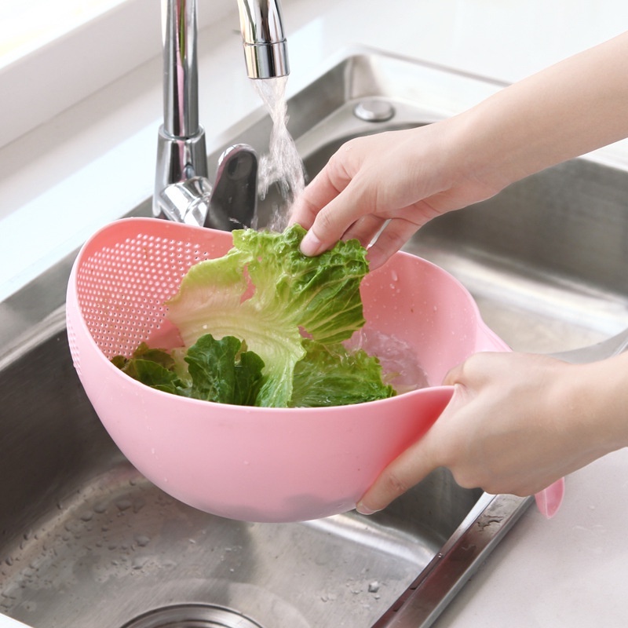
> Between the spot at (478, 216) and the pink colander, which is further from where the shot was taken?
The spot at (478, 216)
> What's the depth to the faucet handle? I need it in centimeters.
Approx. 102.0 cm
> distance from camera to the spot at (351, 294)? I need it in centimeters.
Approx. 91.1 cm
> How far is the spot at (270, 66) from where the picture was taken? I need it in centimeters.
Approx. 88.6 cm
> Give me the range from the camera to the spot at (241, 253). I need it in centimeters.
Approx. 92.1 cm
